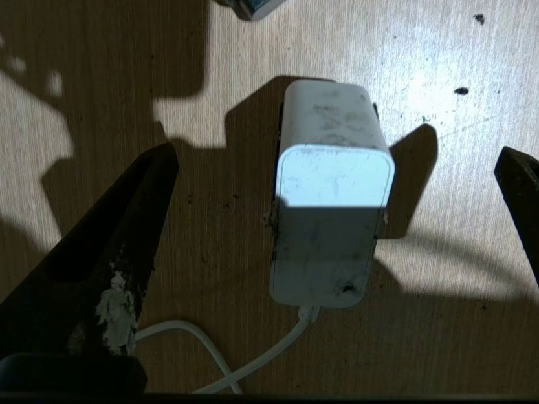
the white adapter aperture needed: 1.1 inches
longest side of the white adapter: 2.6 inches
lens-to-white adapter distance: 4.1 inches
